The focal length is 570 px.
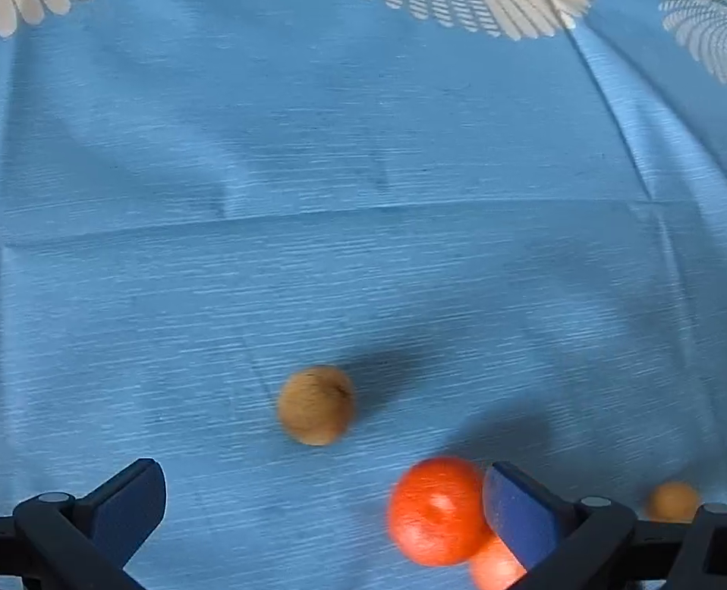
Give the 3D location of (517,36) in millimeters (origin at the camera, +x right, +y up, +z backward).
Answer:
(90, 150, -297)

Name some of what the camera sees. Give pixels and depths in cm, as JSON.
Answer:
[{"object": "small round brown fruit", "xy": [316, 404], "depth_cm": 17.7}]

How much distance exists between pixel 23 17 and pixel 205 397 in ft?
0.67

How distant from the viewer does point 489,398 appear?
21.4 centimetres

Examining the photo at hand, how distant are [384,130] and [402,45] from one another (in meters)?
0.06

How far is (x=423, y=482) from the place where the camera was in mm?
174

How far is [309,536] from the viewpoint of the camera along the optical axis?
0.581ft

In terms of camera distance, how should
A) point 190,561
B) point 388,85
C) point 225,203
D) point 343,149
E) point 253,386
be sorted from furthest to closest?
point 388,85 → point 343,149 → point 225,203 → point 253,386 → point 190,561

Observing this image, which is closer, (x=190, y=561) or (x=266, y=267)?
(x=190, y=561)

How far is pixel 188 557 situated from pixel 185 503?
18 mm

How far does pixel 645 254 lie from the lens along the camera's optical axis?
267mm

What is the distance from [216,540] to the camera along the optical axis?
16.8 centimetres

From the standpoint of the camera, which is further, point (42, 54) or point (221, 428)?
point (42, 54)

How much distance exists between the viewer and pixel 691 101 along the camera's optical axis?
335 millimetres

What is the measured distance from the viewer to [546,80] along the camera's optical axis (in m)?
0.29

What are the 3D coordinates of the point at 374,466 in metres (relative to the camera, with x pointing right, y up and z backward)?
(0.004, -0.060, -0.192)

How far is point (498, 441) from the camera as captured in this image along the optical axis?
20.9cm

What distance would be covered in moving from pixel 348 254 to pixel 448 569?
0.12 m
